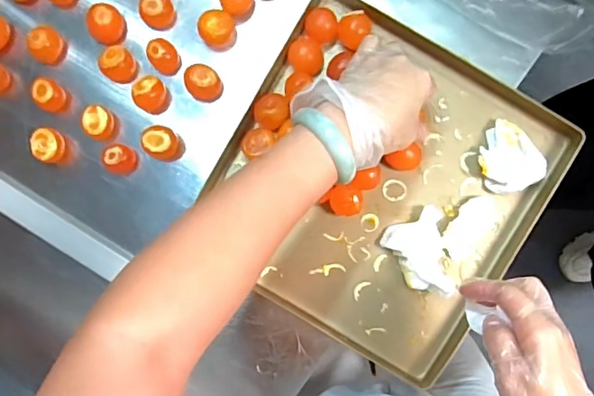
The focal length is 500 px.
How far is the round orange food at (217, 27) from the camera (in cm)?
47.6
